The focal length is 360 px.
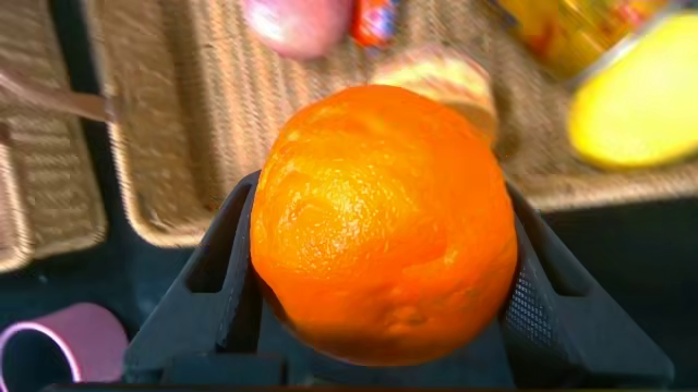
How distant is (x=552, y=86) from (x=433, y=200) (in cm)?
20.8

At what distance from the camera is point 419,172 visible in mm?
72

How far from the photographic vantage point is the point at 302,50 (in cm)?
22.3

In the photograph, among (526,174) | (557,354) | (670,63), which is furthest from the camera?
(526,174)

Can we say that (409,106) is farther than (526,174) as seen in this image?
No

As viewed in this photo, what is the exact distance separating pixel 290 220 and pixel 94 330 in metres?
0.328

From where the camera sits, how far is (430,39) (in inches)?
9.52

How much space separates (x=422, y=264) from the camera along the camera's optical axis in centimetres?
7.1

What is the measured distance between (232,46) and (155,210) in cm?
13.7

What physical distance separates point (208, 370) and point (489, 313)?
0.202 ft

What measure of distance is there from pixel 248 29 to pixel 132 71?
88 millimetres

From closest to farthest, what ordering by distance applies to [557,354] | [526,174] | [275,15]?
[557,354]
[275,15]
[526,174]

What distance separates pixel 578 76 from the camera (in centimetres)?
18.1

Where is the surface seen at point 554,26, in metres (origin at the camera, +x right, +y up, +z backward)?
(0.105, 0.087, -0.177)

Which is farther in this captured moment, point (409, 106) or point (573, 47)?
point (573, 47)

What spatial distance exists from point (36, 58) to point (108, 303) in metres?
0.222

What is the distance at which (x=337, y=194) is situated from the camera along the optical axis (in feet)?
0.233

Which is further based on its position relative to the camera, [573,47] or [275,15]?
[275,15]

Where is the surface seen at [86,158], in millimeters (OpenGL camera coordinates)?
(-232, 37, -314)

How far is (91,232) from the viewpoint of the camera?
12.21 inches

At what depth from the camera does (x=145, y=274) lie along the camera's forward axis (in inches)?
12.76

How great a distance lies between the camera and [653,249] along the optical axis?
22.4 centimetres

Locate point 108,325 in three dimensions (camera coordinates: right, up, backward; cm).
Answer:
(-21.6, -11.4, -31.9)
